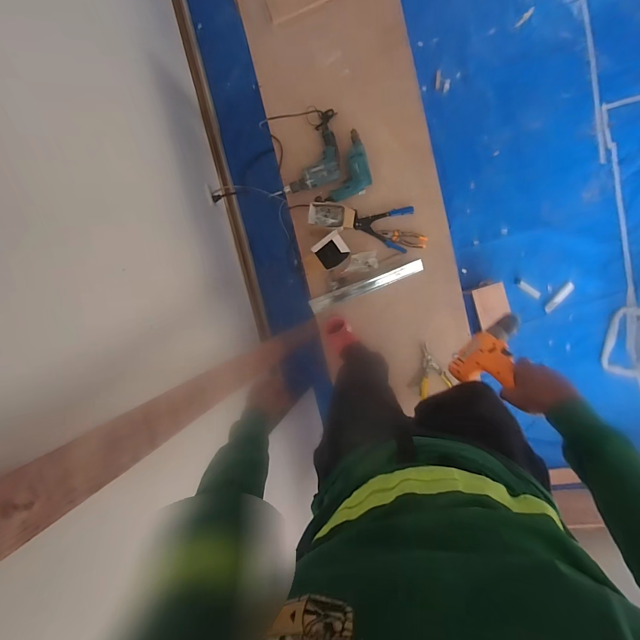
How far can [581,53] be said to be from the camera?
5.580 feet

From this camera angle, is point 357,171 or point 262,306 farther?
point 262,306

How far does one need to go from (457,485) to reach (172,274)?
151.4 cm

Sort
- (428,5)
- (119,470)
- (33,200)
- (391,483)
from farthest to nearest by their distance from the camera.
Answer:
(428,5)
(33,200)
(119,470)
(391,483)

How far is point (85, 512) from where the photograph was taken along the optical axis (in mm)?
533

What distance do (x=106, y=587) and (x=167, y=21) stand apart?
214.6cm

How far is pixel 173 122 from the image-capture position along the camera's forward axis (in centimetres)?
146.3

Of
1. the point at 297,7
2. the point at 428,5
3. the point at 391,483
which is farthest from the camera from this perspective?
the point at 428,5

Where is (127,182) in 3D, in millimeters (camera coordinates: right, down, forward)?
(-769, -549, 1321)

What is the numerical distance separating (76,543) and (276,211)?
5.565ft

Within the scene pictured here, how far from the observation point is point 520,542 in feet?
0.943

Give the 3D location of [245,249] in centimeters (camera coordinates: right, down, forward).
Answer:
(-43.2, -40.9, 192.2)

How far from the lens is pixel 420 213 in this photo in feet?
4.170

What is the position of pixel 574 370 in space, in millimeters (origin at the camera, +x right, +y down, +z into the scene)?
(1456, 288, 1889)

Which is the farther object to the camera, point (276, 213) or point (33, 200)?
point (276, 213)

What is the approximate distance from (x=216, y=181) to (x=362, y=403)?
152.0 centimetres

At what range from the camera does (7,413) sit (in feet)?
2.071

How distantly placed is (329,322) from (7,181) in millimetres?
1026

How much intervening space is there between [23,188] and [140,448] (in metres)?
0.749

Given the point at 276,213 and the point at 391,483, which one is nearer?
the point at 391,483

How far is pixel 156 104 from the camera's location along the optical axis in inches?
54.74

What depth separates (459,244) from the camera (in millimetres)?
1934

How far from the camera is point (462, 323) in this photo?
4.242 feet
